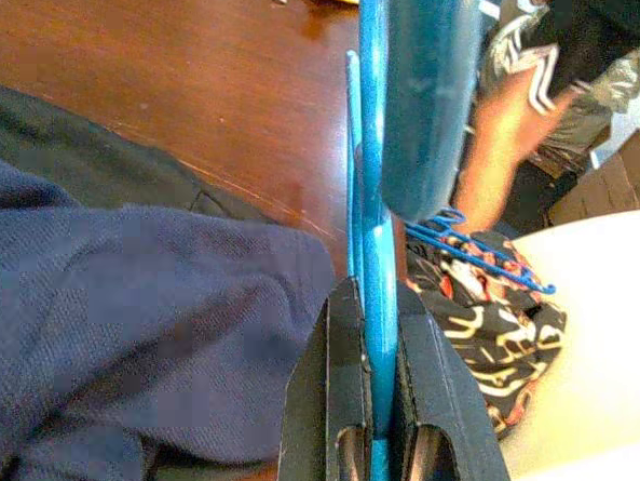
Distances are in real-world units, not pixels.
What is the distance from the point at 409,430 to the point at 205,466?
13.7cm

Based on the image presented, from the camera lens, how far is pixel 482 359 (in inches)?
16.67

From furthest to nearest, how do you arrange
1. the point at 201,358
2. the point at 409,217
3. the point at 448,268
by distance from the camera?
the point at 448,268, the point at 201,358, the point at 409,217

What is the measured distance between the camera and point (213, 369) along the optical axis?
16.0cm

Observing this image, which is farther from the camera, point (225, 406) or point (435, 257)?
point (435, 257)

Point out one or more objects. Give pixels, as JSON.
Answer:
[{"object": "blue hanger", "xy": [371, 210]}]

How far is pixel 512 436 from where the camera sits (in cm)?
42.1

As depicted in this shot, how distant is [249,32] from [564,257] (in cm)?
41.9

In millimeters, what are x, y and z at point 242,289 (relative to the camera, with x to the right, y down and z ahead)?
(-30, 19, 173)

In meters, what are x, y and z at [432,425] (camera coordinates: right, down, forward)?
(0.016, 0.027, 0.064)

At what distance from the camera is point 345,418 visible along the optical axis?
0.066 m

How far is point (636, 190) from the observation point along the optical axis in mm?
1155

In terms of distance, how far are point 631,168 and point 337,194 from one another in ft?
4.132

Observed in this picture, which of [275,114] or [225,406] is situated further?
[275,114]

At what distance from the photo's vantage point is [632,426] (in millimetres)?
327

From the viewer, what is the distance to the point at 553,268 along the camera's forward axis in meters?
0.511

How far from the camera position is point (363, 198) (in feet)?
0.270

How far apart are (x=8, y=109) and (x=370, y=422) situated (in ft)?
0.802
